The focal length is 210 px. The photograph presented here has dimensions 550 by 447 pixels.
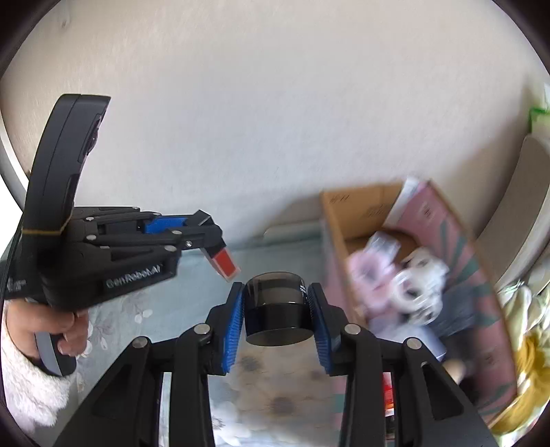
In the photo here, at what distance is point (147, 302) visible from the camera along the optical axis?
301 mm

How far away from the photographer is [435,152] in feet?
0.689

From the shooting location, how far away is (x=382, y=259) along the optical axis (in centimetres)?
20.0

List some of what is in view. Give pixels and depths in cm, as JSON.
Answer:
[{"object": "pink open cardboard box", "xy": [447, 220], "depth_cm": 20.2}, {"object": "round black jar", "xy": [276, 309], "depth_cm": 9.4}]

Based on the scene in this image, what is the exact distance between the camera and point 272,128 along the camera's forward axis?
211 millimetres

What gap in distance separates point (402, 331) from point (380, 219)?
0.570ft

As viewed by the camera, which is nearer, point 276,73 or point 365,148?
point 276,73

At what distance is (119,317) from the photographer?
0.928ft

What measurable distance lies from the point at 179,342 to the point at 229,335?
2.0 cm

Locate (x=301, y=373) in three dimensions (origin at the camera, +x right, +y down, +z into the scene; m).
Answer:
(0.030, 0.160, 0.203)

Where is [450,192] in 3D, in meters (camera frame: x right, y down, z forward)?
(0.285, -0.067, 0.252)

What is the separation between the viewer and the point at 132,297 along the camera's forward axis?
31.1 cm

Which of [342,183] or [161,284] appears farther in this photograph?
[161,284]

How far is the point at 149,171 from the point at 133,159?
0.102ft

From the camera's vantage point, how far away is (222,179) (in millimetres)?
259

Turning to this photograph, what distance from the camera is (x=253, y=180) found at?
0.262 metres

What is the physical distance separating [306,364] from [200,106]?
311mm

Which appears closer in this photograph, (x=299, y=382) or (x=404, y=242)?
(x=299, y=382)
